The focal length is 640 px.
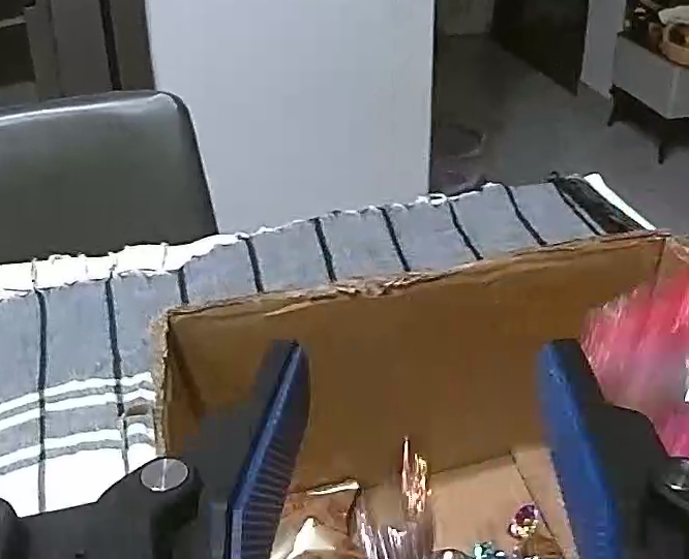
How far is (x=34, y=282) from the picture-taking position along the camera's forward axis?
50.8 centimetres

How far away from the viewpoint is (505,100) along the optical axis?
2603 mm

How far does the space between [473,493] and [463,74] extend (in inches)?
109.10

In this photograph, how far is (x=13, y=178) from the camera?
55.1 cm

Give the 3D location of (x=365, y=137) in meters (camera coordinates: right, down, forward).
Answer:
(0.045, -0.316, 1.399)

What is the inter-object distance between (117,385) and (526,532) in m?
0.278

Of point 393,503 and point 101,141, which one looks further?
point 101,141

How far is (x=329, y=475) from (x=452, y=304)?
0.400ft

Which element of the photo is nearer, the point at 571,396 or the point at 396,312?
the point at 571,396

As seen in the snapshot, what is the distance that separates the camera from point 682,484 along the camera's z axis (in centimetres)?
7.3

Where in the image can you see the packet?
[669, 371]

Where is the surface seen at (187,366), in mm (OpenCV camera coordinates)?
(-63, 36, 250)

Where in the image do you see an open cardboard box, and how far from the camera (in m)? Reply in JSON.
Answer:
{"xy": [411, 287], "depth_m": 0.254}

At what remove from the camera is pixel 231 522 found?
0.083 meters

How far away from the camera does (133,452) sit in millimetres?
373

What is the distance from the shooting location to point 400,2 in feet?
4.008

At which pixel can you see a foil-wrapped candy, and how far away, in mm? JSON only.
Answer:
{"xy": [396, 514], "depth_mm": 321}

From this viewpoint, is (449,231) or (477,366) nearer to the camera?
(477,366)

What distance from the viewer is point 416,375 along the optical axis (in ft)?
0.937

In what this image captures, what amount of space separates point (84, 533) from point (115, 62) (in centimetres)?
127.4
